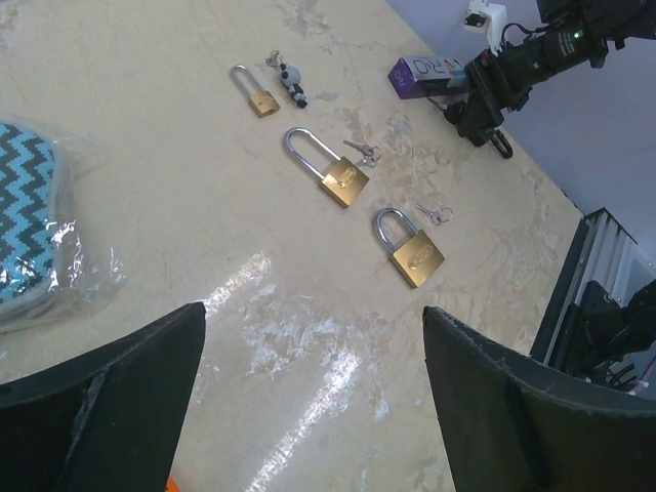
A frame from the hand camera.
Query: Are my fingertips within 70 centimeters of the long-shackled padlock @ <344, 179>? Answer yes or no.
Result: Yes.
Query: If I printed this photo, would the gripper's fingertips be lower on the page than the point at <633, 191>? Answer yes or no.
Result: Yes.
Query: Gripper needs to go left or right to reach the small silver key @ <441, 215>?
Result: Right.
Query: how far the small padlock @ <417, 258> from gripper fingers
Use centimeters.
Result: Roughly 36.1 centimeters.
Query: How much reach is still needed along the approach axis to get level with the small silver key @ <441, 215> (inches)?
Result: Roughly 12.9 inches.
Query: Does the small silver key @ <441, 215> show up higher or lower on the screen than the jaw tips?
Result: Higher.
